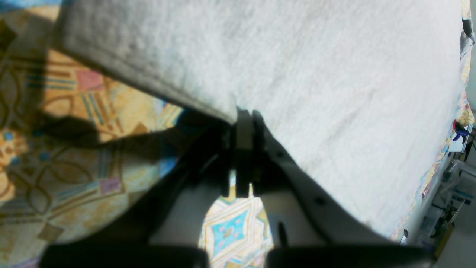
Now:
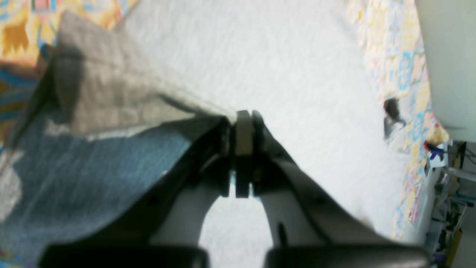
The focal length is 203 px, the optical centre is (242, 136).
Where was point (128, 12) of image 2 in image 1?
out of view
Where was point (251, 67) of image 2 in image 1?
out of view
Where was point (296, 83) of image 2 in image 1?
out of view
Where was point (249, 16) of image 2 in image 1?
out of view
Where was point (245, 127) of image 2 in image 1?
on the gripper
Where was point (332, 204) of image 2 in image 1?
on the gripper
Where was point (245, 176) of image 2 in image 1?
on the gripper
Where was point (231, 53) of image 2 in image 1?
out of view
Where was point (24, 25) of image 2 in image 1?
out of view
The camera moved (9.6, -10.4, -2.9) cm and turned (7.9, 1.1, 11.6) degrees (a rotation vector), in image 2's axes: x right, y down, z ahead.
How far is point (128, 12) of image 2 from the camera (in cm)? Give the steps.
In image 1: out of view, so can't triangulate
Estimated depth: about 12.7 cm
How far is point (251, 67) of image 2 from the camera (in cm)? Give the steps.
In image 1: out of view, so can't triangulate
Estimated depth: about 19.0 cm
